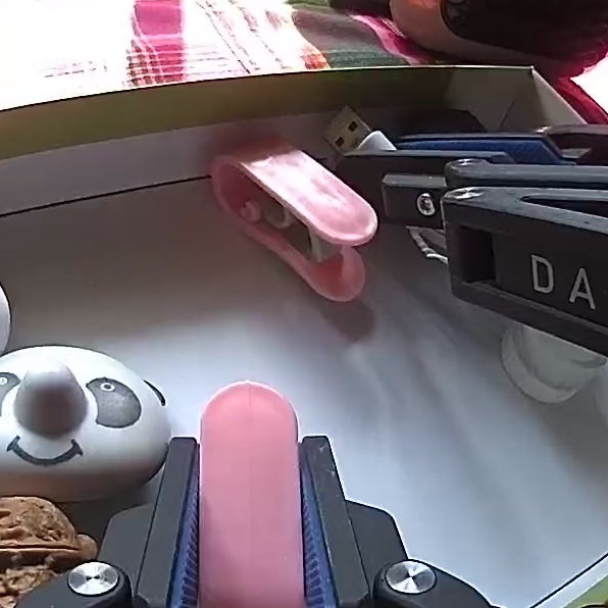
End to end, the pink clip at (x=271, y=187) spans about 1.8 in.
